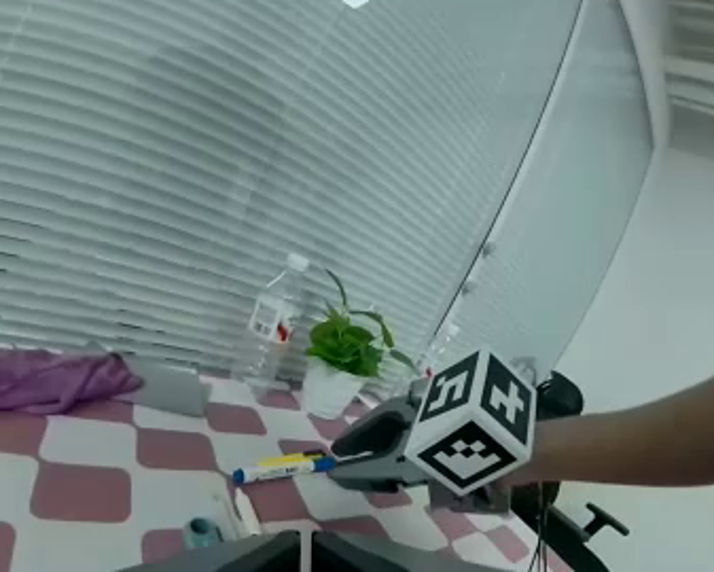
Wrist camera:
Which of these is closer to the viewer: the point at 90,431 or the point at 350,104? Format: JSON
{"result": "point at 90,431"}
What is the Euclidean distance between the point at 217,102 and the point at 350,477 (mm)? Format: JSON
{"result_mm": 499}
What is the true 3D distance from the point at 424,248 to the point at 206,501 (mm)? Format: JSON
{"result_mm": 639}
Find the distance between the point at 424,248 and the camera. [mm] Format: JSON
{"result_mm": 726}
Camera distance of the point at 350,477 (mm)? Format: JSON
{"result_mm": 266}
